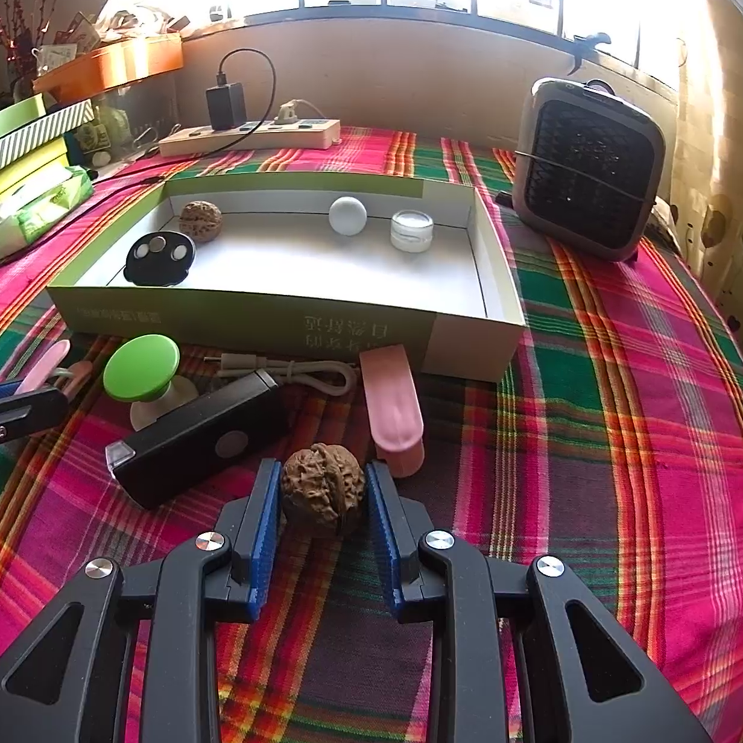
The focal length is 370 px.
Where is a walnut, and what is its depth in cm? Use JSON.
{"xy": [323, 482], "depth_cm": 10.5}
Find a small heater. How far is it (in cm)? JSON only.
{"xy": [588, 153], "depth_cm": 17.5}
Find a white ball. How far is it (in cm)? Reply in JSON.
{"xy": [347, 213], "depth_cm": 22.0}
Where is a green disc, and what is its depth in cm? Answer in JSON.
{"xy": [142, 368], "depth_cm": 13.0}
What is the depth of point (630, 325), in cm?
17.8
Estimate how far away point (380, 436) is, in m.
0.118
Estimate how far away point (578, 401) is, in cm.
14.5
